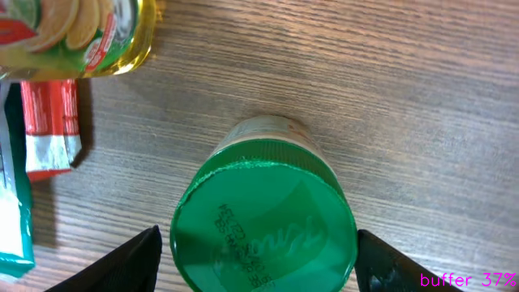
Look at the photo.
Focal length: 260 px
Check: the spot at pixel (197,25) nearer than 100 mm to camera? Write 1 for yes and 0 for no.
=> 0
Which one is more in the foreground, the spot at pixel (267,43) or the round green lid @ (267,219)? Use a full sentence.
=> Of the spot at pixel (267,43) and the round green lid @ (267,219), the one in front from the camera's view is the round green lid @ (267,219).
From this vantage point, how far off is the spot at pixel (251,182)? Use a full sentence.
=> The scene depth at the spot at pixel (251,182) is 80 mm.
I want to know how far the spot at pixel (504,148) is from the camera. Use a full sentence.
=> The estimated depth of the spot at pixel (504,148) from the camera is 157 mm.
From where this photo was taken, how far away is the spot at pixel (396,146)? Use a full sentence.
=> The spot at pixel (396,146) has a depth from the camera of 162 mm.
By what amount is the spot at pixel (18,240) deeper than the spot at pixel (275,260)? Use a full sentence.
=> The camera's distance to the spot at pixel (18,240) is greater than its distance to the spot at pixel (275,260) by 101 mm.
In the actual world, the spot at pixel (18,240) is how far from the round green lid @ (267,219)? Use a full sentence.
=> The 3D distance between the spot at pixel (18,240) and the round green lid @ (267,219) comes to 208 mm.
